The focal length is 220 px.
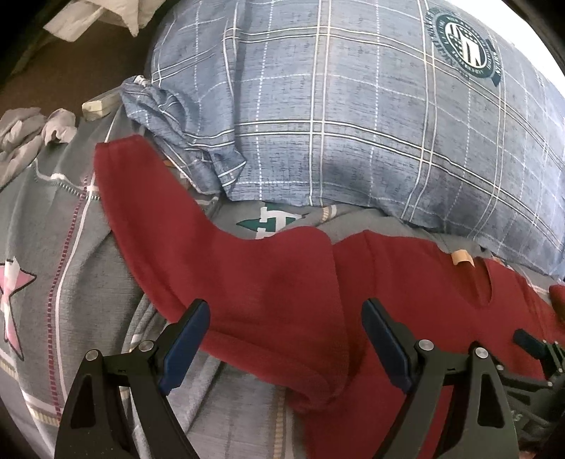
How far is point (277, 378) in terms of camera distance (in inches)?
4.20

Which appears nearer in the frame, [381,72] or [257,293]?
[257,293]

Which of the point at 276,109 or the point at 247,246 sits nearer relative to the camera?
the point at 247,246

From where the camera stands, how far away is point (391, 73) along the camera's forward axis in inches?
7.87

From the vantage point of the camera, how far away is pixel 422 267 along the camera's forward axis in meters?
0.199

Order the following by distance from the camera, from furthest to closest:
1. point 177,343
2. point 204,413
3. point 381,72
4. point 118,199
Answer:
1. point 381,72
2. point 118,199
3. point 204,413
4. point 177,343

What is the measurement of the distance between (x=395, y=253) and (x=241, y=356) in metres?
0.179

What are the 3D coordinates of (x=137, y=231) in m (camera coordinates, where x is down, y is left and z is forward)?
(-0.009, 0.139, 0.173)

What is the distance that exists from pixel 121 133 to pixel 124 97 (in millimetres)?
88

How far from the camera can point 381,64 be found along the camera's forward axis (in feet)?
0.646

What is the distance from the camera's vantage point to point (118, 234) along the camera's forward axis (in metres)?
0.157

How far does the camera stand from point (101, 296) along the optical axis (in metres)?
0.128

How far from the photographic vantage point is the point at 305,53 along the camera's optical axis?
0.211m

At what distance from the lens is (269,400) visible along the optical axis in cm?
12.0

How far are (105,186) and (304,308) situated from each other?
21.2cm

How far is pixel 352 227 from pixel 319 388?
180mm

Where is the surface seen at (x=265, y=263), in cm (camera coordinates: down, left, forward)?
(1.9, 1.7, 17.8)

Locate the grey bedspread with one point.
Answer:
[71, 247]
